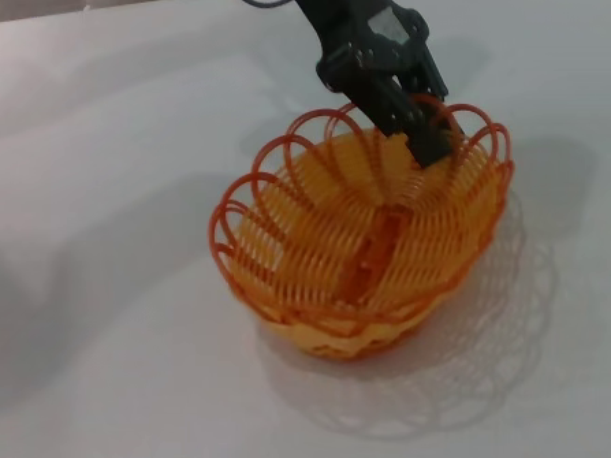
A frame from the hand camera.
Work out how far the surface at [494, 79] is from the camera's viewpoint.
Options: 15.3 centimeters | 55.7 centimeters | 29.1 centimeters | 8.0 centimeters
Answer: 55.7 centimeters
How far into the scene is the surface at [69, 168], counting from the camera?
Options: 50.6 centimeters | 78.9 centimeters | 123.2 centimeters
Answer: 50.6 centimeters
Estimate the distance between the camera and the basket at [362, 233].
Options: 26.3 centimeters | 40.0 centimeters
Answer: 40.0 centimeters
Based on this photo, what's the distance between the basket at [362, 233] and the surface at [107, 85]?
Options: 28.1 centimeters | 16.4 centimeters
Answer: 28.1 centimeters
